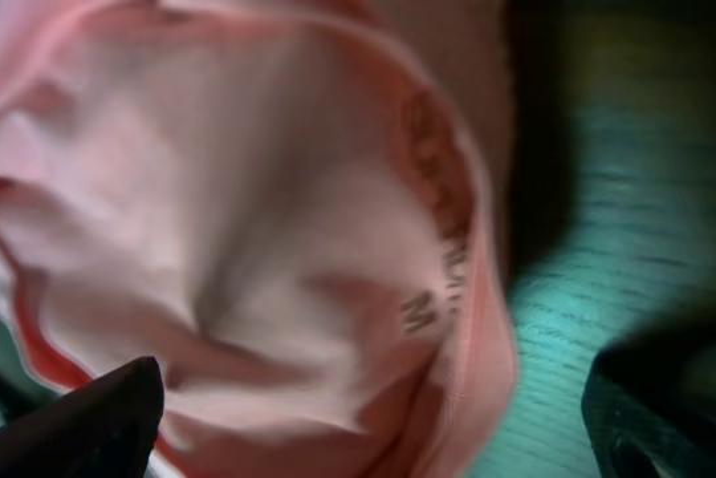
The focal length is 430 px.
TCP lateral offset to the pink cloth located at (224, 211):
3 centimetres to the left
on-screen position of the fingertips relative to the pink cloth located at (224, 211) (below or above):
below
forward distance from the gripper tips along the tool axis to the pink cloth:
1 centimetre
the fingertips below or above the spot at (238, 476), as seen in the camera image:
above
